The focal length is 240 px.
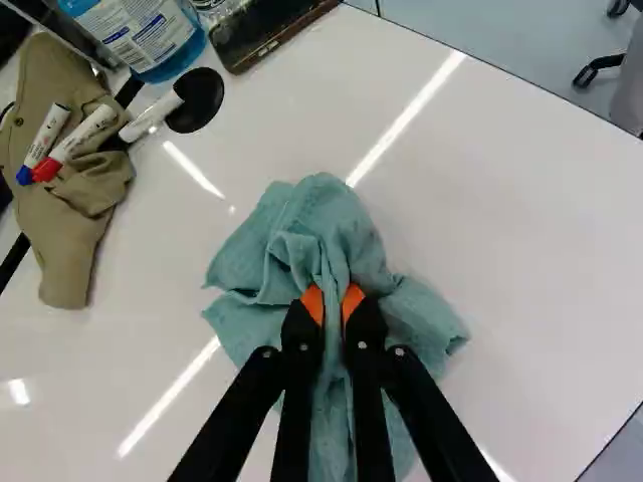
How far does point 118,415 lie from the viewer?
251 millimetres

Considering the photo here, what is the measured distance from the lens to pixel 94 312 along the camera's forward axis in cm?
28.1

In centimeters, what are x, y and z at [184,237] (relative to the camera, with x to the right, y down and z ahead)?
(-16.4, -1.4, 26.7)

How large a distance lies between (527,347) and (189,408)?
0.303 m

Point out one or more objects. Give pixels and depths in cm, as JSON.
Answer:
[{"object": "bench", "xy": [544, 201], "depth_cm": 18.8}]

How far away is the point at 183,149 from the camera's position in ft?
0.946

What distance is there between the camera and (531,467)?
16.3cm

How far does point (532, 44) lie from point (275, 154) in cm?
139.4

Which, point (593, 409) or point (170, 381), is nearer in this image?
point (593, 409)

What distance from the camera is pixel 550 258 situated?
0.181 m

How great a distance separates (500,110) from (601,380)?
222 mm

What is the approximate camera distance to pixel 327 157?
240 mm

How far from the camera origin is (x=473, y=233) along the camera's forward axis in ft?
0.645

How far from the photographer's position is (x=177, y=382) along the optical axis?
24.1 cm

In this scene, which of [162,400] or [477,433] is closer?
[477,433]

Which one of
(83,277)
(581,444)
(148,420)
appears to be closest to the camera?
(581,444)

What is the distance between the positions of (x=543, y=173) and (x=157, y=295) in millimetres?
388

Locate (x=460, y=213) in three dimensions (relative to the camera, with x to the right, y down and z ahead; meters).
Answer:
(0.109, -0.031, 0.201)
